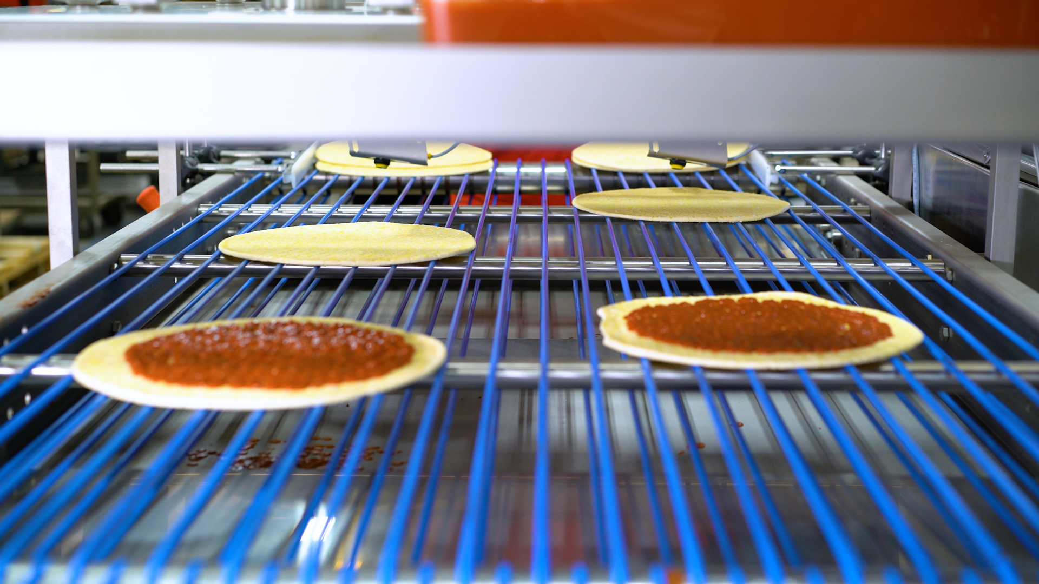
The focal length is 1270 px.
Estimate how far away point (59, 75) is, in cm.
81.9
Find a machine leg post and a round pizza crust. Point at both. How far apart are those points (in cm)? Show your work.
Machine leg post: at (61, 201), depth ≈ 141.5 cm
Round pizza crust: at (150, 392), depth ≈ 103.9 cm
Difference across the image ≈ 27.6 cm
Depth difference = 141.5 - 103.9 = 37.6 cm
Total distance = √(difference across the image² + depth difference²) = √(27.6² + 37.6²) = 46.6 cm
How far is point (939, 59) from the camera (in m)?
0.81
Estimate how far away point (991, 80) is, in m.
0.82
